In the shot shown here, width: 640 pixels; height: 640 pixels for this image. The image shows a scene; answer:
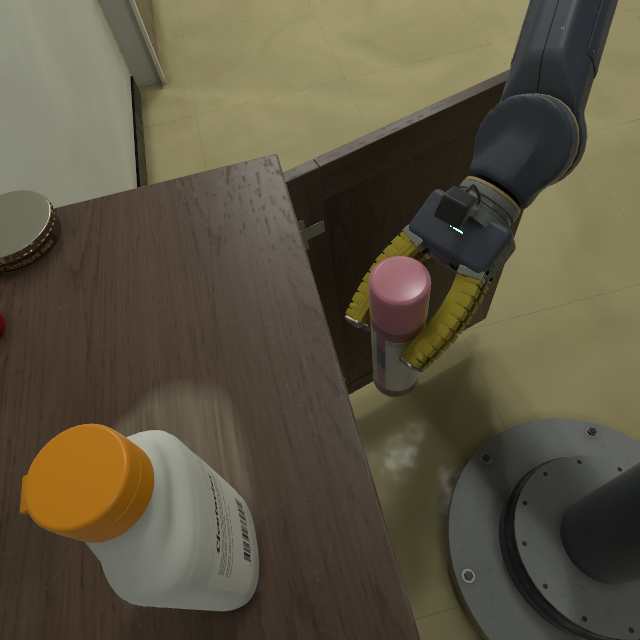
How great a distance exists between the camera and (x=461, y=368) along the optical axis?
50.39 inches

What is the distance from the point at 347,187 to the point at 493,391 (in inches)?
31.23

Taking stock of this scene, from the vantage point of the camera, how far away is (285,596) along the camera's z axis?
34.5 cm

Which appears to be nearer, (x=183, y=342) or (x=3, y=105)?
(x=183, y=342)

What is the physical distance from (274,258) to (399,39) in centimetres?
194.8

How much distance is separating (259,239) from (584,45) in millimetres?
350

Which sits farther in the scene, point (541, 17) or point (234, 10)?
point (234, 10)

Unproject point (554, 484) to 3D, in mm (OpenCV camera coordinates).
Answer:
(462, 324, 983)

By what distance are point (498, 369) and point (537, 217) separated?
53.9 centimetres

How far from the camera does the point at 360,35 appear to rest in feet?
6.916

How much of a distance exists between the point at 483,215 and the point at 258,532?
0.334 meters

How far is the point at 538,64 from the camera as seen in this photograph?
0.459 metres

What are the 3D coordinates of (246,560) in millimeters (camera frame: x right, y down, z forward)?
(-47, 152, 316)

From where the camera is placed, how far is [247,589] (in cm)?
32.2

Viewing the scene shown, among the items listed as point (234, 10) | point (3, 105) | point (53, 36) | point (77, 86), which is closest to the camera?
point (3, 105)

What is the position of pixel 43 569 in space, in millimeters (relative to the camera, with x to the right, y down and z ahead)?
(-205, 185, 370)

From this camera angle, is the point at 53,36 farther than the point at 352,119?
No

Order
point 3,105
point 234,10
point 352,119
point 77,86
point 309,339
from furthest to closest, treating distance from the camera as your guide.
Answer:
point 234,10
point 352,119
point 77,86
point 3,105
point 309,339

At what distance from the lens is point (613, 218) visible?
4.850 feet

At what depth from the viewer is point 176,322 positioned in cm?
47.3

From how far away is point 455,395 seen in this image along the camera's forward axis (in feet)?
4.082

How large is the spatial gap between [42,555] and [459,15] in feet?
7.906

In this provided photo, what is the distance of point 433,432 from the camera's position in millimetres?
1202
